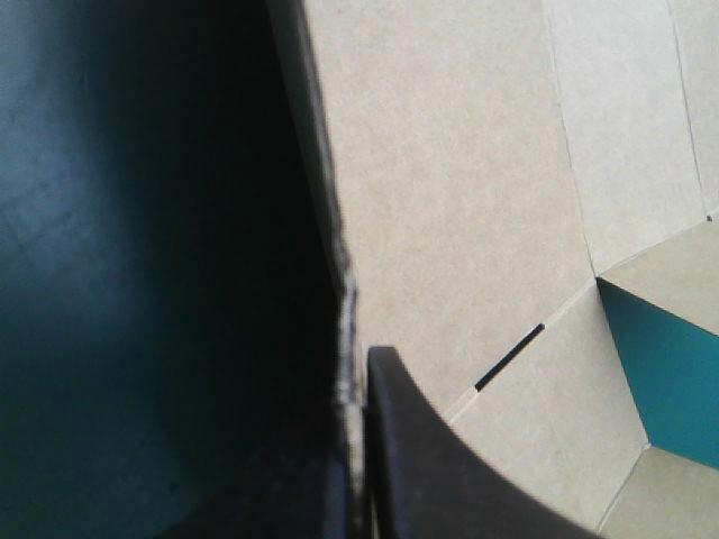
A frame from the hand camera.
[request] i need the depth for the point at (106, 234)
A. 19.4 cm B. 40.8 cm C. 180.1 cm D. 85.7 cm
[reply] A. 19.4 cm
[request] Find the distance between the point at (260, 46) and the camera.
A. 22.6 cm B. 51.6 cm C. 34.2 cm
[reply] A. 22.6 cm
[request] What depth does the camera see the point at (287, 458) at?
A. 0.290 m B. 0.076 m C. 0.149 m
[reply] B. 0.076 m
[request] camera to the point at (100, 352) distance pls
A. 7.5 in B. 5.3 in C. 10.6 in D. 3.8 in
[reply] A. 7.5 in
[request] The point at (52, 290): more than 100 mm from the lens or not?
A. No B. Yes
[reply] B. Yes
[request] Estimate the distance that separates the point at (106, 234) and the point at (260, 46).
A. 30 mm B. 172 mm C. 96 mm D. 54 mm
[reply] C. 96 mm
